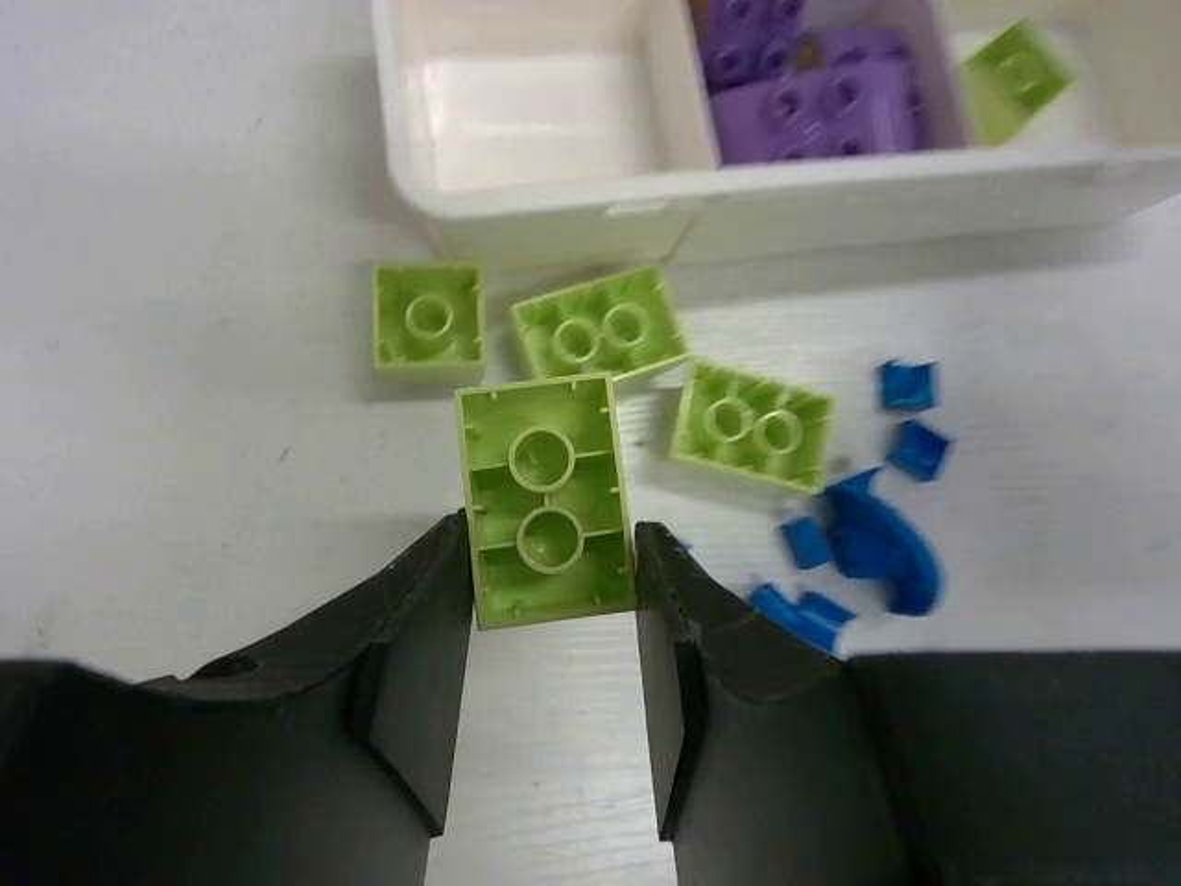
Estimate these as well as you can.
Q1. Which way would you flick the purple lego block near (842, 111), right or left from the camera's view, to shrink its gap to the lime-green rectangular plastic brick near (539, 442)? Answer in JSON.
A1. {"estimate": "left"}

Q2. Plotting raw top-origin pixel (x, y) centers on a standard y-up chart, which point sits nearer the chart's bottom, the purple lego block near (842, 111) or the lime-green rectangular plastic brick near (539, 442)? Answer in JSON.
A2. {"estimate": "the purple lego block"}

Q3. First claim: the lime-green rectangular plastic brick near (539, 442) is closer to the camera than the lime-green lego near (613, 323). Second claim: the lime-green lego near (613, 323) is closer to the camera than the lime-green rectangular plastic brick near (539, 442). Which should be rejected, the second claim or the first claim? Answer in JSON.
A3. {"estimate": "the second claim"}

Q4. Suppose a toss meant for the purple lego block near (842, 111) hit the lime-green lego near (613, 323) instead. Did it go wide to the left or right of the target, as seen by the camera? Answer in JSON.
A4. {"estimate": "left"}

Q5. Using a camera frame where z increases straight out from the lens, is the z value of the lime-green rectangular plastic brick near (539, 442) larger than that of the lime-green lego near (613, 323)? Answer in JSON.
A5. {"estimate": "no"}

